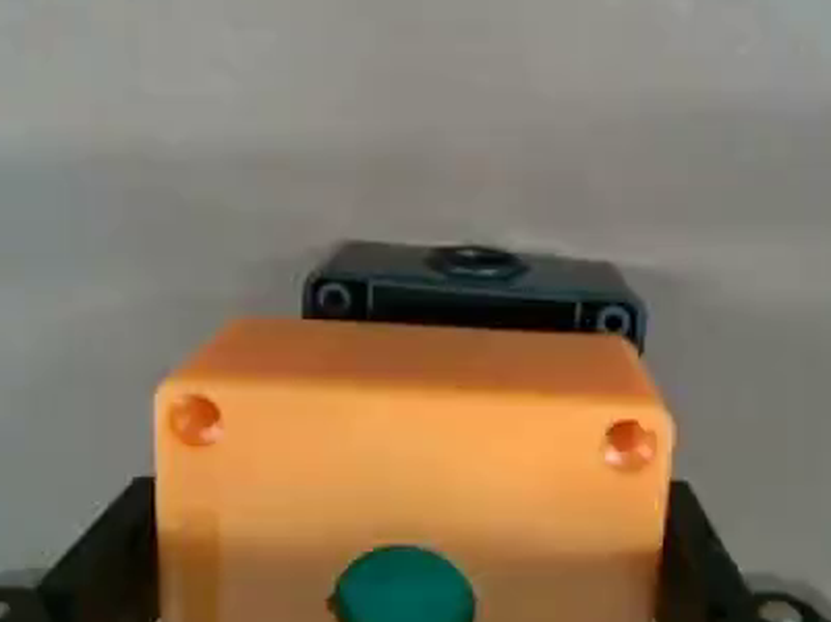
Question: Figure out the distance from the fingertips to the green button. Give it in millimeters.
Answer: 39 mm in a straight line.

